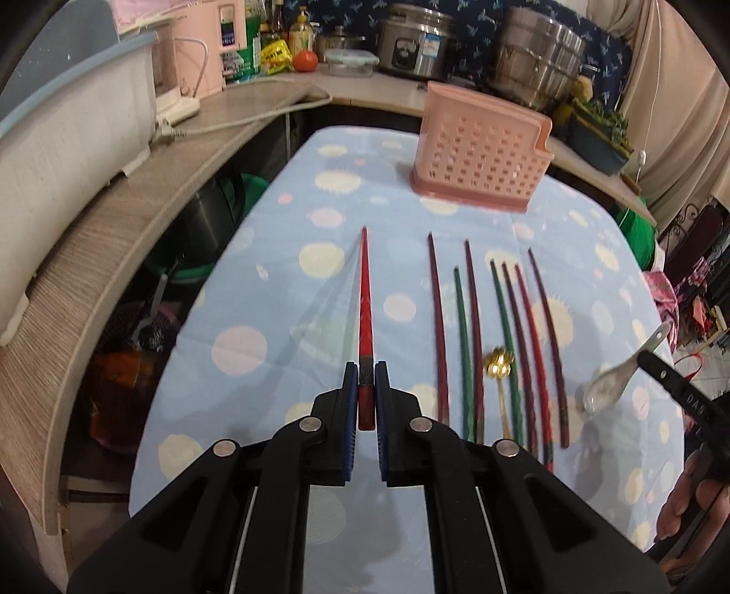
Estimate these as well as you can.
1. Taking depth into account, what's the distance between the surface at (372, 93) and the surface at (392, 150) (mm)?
Roughly 239 millimetres
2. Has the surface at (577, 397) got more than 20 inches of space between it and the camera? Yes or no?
No
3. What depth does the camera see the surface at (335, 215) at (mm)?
Roughly 313 millimetres
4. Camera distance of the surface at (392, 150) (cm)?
Roughly 42.6 centimetres
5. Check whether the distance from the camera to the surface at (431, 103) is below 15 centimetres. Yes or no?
No
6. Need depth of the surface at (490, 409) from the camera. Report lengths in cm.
Roughly 20.5 centimetres
